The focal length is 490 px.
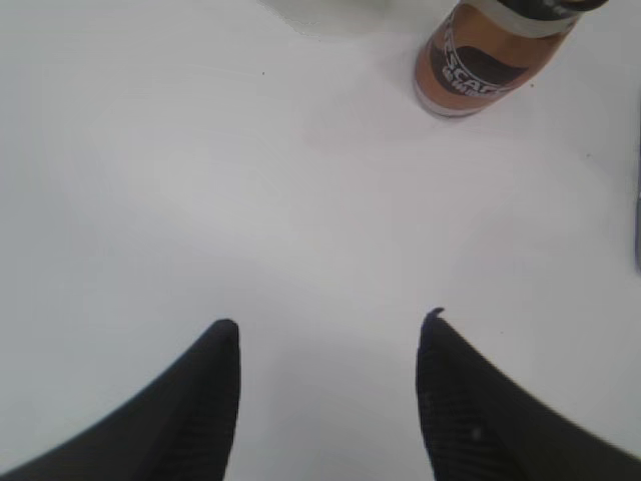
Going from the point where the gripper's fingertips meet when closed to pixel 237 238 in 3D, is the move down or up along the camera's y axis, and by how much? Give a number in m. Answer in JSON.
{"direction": "up", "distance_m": 0.023}

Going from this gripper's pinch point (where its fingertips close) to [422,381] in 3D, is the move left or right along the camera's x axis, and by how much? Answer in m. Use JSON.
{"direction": "right", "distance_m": 0.021}

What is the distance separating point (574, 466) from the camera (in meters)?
0.06

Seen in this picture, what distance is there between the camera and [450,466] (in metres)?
0.10

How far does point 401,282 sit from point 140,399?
25.1 centimetres

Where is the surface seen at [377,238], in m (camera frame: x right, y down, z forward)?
(0.037, 0.010, 0.320)

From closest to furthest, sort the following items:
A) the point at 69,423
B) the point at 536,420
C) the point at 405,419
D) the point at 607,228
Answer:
the point at 536,420
the point at 69,423
the point at 405,419
the point at 607,228

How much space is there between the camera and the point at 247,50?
0.32 meters

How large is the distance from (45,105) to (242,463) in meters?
0.24

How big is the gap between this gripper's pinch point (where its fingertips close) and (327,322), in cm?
19.3

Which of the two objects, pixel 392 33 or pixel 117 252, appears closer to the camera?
pixel 117 252

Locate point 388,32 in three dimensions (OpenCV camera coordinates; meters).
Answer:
(0.045, -0.128, 0.330)

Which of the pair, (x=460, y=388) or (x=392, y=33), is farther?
(x=392, y=33)

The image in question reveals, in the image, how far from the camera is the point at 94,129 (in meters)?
0.30

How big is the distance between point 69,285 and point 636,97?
15.60 inches

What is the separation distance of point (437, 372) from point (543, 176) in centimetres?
27.7

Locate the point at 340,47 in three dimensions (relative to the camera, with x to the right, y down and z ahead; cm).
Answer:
(1.3, -11.6, 32.5)

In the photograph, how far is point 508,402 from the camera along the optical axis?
0.08 metres

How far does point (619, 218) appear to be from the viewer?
0.34 metres

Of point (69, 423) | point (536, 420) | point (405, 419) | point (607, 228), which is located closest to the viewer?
point (536, 420)

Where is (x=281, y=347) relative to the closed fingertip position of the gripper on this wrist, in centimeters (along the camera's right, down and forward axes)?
(-2.6, 4.5, 18.6)

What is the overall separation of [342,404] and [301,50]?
0.744 ft

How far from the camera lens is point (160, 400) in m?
0.08

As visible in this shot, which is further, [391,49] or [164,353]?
[391,49]

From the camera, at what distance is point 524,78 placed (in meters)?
0.26

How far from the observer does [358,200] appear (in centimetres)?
32.0

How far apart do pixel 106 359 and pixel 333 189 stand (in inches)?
6.68
